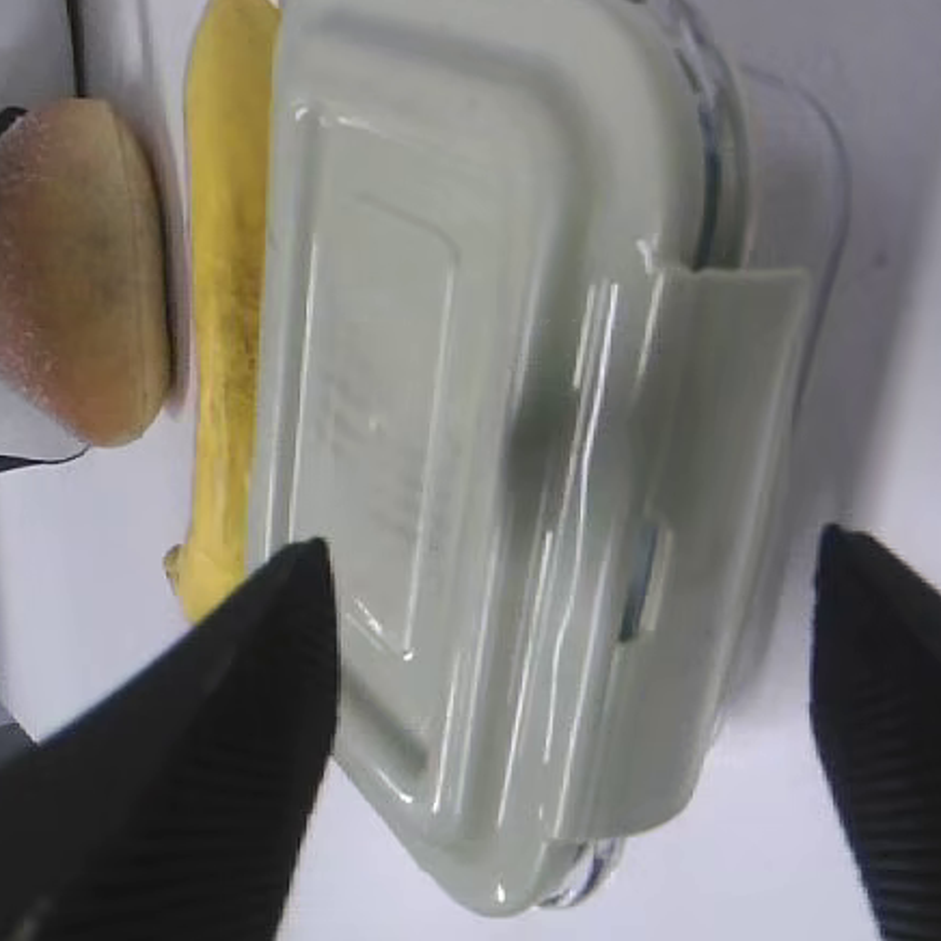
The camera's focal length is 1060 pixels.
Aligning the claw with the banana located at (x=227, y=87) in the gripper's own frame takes 79 mm to the left and 32 mm up.
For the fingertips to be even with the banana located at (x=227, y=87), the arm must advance 165 mm.
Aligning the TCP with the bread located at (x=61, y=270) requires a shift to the left.
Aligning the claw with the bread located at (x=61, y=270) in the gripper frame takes 155 mm to the left and 33 mm down.
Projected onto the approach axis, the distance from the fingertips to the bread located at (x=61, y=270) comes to 223 mm.
